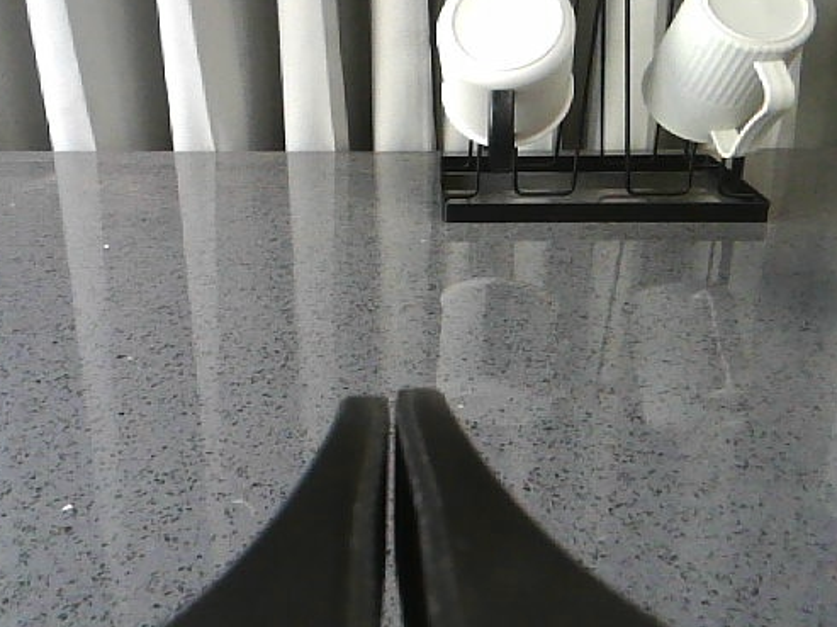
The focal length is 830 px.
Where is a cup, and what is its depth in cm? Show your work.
Location: (717, 80)
Edge pixels: (673, 24), (793, 84)
Span in the image = sqrt((793 - 673)**2 + (84 - 24)**2) = 134 px
True span ~ 8.3 cm
Distance = focal length * true span / span in the image = 830 * 8.3 / 134 = 51.4 cm
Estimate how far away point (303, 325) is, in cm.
43.9
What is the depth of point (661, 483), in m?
0.312
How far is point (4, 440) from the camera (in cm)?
34.8
